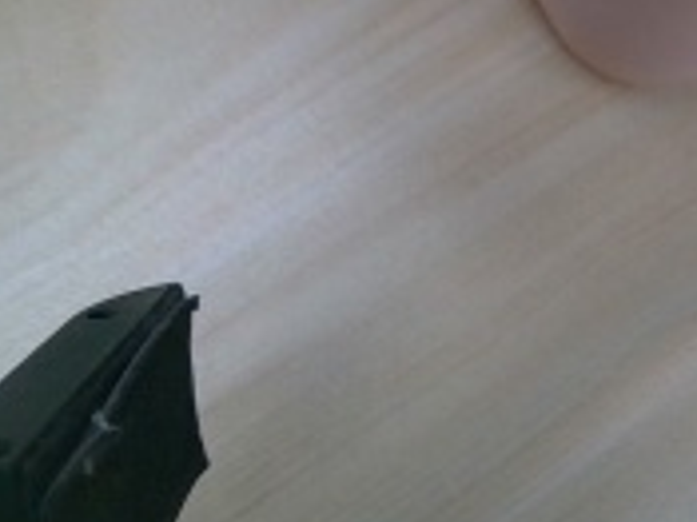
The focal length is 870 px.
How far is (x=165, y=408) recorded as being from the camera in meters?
0.089

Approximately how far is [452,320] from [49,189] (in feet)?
0.234

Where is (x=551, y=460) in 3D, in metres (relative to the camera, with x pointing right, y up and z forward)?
(0.037, -0.036, 0.152)

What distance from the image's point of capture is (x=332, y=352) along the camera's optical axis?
15.0cm

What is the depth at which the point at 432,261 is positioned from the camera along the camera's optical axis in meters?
0.155

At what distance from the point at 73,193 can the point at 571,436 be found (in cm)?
9.6

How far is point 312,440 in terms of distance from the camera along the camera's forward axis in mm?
147

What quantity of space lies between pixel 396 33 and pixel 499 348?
61 mm

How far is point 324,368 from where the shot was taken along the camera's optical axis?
14.9 cm

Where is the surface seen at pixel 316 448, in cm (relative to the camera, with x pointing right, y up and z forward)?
(-0.5, -3.2, 14.7)

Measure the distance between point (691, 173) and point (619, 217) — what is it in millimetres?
18

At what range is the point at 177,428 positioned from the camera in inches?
3.63

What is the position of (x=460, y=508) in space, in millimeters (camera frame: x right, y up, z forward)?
(20, -43, 149)

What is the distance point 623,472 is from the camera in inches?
6.05

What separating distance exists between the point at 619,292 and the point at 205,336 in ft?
0.248

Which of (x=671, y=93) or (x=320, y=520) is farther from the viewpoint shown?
(x=671, y=93)

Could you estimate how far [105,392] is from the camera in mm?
79

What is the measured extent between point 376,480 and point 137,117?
0.074 meters

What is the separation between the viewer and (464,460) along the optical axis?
5.91 inches
